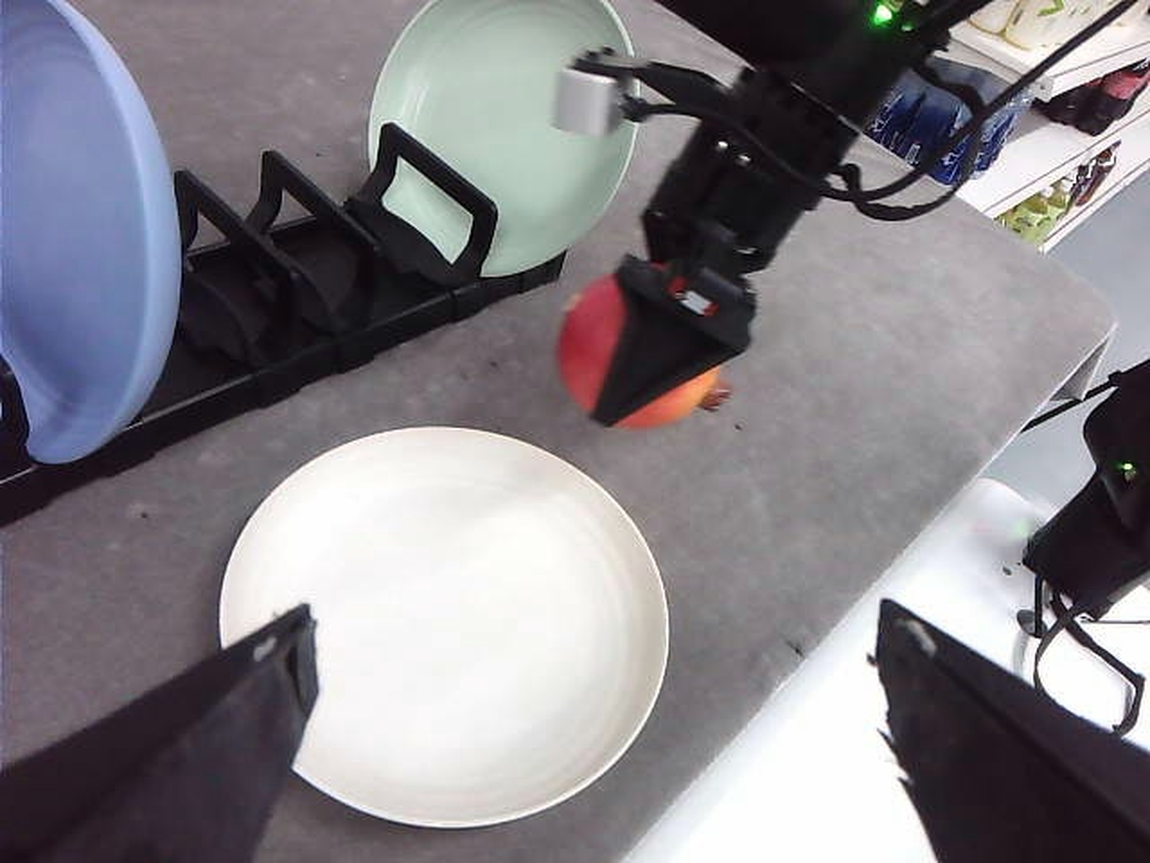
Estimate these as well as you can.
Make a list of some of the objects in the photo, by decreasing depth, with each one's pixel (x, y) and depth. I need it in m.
- light green plate: [475, 81]; 0.568 m
- black dish rack: [279, 299]; 0.432 m
- white plate: [493, 624]; 0.396 m
- light blue plate: [90, 256]; 0.358 m

